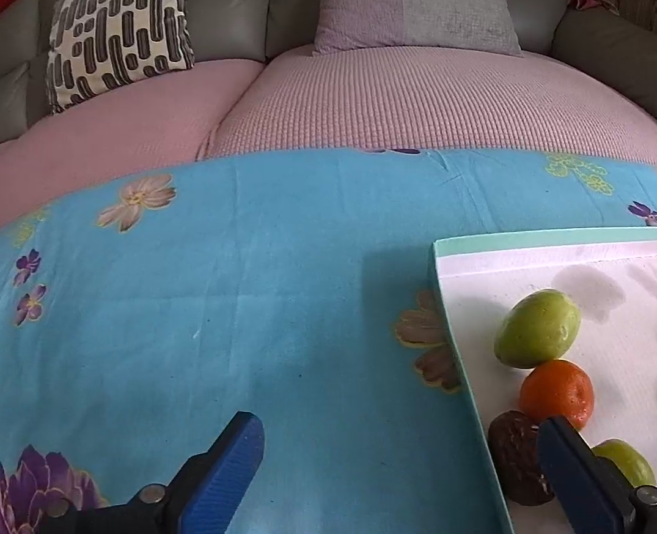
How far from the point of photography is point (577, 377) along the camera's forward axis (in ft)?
0.450

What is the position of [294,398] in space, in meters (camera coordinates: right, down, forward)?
(-0.019, 0.067, 0.185)

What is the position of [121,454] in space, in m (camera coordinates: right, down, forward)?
(-0.121, 0.097, 0.167)

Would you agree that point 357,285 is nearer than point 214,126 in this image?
Yes

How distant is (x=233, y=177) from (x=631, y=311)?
1.114 ft

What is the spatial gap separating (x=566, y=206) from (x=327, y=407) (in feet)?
0.839

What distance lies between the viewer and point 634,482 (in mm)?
95

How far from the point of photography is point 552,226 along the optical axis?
0.837 ft

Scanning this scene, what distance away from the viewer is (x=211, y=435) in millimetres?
174

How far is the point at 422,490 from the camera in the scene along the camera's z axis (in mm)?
144

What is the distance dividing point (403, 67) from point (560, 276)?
435 millimetres

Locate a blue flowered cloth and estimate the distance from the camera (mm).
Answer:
(207, 309), 232 mm

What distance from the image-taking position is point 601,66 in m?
0.569

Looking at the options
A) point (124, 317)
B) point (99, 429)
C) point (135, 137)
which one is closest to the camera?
point (99, 429)

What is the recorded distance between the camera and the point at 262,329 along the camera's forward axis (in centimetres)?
21.8

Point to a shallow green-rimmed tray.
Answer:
[573, 237]

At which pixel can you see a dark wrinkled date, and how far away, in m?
(514, 466), 0.121 m

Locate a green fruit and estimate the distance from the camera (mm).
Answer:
[537,328], 158 mm

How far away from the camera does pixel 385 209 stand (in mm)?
281

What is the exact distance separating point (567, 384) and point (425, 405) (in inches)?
2.83

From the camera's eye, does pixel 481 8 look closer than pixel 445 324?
No
